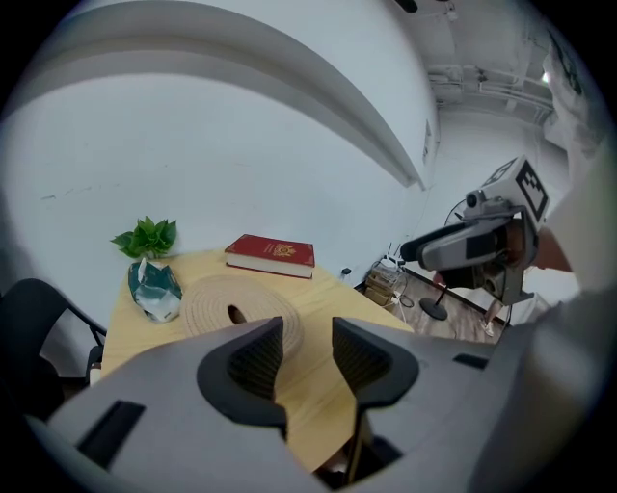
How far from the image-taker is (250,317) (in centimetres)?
20.4

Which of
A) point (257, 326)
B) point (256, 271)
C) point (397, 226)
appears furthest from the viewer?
point (397, 226)

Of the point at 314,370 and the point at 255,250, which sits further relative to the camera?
the point at 255,250

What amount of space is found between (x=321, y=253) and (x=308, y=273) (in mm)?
512

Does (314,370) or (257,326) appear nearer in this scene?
(257,326)

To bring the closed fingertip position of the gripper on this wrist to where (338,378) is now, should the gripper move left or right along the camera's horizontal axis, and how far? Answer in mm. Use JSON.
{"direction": "right", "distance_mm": 41}

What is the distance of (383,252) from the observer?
1793 millimetres

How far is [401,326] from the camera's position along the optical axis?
0.30m

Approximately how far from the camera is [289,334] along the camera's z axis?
186mm

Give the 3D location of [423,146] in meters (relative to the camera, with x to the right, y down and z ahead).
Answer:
(1.329, -1.157, 1.228)

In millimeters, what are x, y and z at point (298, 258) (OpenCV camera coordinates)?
(-33, 38, 450)

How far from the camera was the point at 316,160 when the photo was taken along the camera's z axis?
641mm

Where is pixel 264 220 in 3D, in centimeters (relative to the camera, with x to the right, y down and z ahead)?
(-18.9, -10.8, 59.9)

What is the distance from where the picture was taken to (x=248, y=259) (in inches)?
16.37

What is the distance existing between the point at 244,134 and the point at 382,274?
1649mm

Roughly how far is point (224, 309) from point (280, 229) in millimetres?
498

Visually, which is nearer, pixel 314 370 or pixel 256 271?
pixel 314 370

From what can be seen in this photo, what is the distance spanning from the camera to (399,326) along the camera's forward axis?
0.31 meters

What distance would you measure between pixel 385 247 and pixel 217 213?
186.4 centimetres

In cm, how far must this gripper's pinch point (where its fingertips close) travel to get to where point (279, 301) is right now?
15.9

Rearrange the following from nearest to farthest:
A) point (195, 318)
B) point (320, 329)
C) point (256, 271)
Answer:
point (195, 318), point (320, 329), point (256, 271)

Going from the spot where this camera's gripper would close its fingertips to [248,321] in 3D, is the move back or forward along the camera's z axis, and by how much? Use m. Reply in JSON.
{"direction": "forward", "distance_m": 0.087}

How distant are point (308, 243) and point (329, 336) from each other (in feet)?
1.94

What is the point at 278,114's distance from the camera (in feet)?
1.45

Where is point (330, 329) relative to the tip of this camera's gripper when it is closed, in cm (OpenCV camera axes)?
(3.7, 12.6, 17.5)

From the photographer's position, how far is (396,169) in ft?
4.07

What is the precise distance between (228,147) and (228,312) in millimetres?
500
